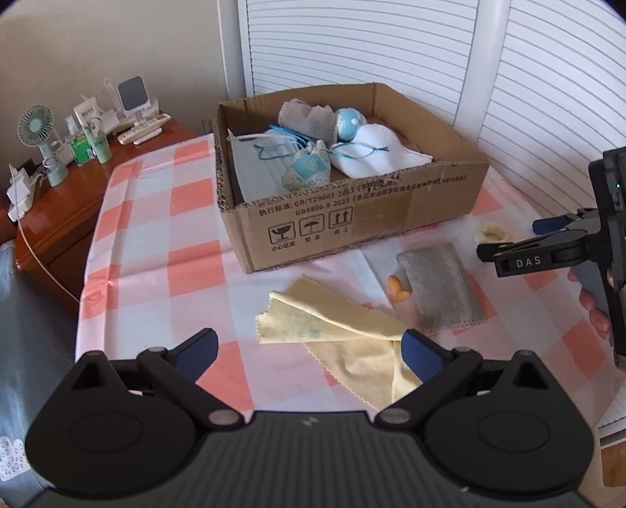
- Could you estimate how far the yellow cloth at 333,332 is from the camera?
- 21.2 centimetres
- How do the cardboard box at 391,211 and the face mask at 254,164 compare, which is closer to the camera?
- the cardboard box
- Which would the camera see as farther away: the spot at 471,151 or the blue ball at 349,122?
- the blue ball at 349,122
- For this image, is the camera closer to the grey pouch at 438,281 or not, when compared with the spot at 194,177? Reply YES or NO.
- YES
